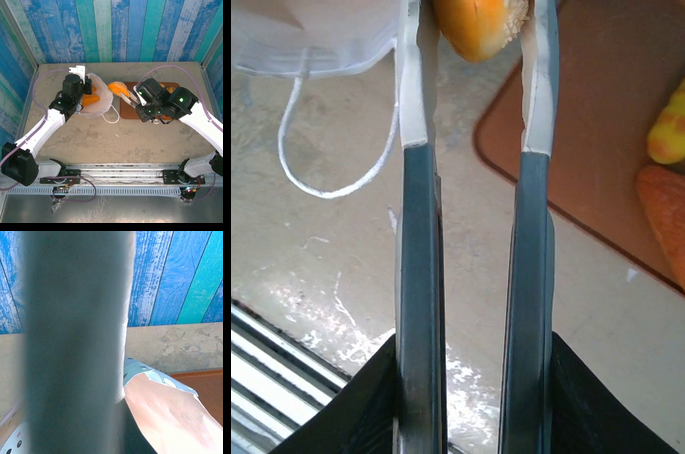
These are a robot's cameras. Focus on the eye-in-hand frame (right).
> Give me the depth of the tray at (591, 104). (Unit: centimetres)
about 37.1 centimetres
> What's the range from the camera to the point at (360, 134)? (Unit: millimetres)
about 385 millimetres
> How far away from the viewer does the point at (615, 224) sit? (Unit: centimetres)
about 36.3 centimetres
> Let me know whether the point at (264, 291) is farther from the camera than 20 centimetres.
yes
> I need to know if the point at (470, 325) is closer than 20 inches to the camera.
yes
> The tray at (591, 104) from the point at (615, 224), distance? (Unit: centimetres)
about 12.4 centimetres
